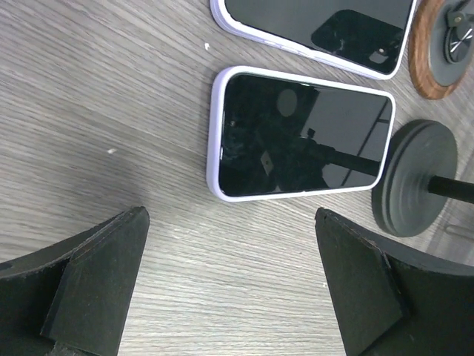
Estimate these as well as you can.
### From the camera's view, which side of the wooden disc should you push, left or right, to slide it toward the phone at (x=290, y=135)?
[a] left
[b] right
b

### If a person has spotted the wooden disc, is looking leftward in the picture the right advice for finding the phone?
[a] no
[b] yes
b

